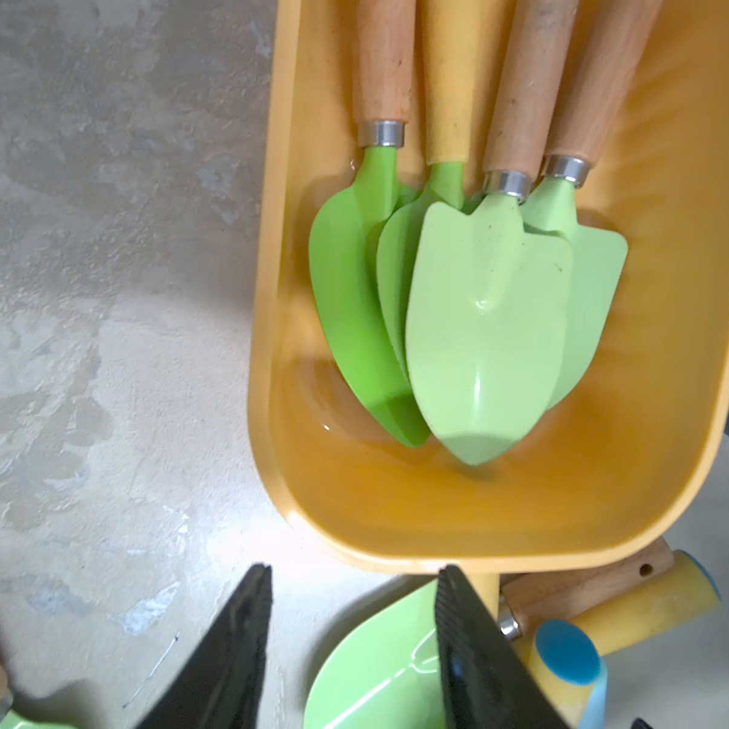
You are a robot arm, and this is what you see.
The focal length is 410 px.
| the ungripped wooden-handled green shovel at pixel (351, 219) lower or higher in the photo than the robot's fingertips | Higher. |
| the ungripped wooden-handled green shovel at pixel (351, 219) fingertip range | 12.0 cm. |
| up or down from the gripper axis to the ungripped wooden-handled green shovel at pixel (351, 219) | Up. |
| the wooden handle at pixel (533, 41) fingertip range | 17.6 cm. |
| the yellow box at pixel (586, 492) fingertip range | 10.7 cm. |
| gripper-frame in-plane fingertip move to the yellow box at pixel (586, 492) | Right by 8.6 cm and down by 2.8 cm. |
